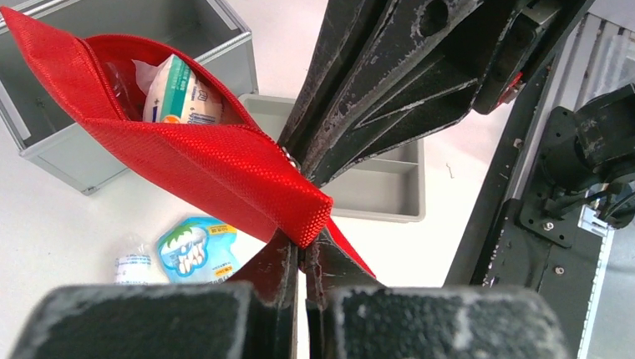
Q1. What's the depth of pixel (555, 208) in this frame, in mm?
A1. About 448 mm.

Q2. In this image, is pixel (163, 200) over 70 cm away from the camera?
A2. Nope

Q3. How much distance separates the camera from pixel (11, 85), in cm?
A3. About 38.4 cm.

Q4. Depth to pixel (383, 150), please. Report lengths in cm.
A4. I'd say 14.9 cm.

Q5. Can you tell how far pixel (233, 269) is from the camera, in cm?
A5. About 38.8 cm from the camera.

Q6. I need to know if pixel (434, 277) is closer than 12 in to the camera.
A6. Nope

